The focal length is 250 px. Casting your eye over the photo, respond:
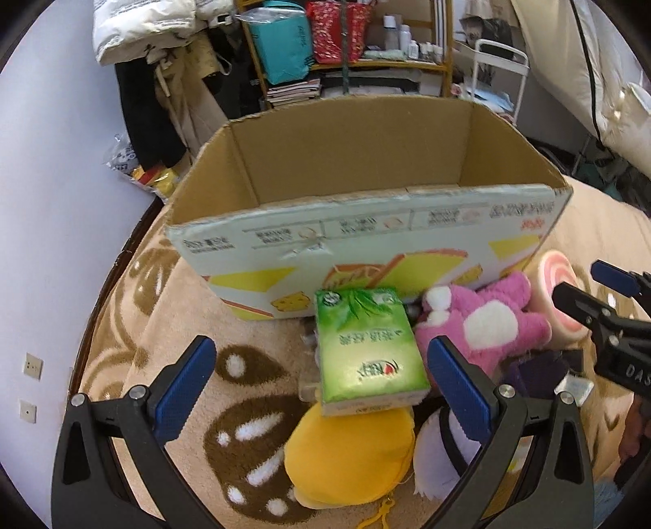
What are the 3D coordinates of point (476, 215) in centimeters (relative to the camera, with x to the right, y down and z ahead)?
(8.0, -2.6, 11.0)

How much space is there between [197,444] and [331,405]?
0.142 metres

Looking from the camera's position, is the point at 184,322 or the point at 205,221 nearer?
the point at 205,221

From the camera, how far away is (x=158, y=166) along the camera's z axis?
0.758m

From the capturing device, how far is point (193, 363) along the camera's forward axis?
0.273 feet

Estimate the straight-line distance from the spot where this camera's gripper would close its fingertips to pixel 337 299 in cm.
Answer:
2.6

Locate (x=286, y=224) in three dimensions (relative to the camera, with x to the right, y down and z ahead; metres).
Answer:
(-0.016, -0.019, 0.113)

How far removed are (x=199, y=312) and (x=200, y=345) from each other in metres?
0.138

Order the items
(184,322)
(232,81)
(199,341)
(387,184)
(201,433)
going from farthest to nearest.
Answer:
(232,81)
(387,184)
(184,322)
(201,433)
(199,341)

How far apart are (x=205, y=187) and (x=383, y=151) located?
169 millimetres

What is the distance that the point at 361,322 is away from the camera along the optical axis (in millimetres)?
134

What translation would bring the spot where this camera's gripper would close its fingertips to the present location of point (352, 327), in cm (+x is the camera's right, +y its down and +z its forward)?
(1.7, -0.1, 0.1)

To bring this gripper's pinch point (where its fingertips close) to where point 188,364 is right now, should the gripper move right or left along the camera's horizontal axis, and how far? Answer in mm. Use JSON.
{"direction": "left", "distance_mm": 51}

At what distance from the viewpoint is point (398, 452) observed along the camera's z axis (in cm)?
11.0

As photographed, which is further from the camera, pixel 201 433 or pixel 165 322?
pixel 165 322

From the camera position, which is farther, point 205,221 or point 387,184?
point 387,184

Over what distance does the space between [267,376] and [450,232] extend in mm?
160

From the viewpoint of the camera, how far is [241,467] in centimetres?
13.7

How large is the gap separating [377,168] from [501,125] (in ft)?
0.446

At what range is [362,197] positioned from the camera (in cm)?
10.3

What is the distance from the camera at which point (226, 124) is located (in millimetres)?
188

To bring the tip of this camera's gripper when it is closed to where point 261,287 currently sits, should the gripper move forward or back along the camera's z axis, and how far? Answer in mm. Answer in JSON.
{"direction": "forward", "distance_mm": 27}

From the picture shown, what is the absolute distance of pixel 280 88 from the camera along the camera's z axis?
0.727 metres

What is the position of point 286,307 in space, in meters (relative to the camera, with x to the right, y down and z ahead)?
(-0.026, 0.031, 0.181)

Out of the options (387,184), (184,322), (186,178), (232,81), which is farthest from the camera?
(232,81)

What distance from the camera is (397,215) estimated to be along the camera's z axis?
110 mm

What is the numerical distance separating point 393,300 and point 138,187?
1.190 metres
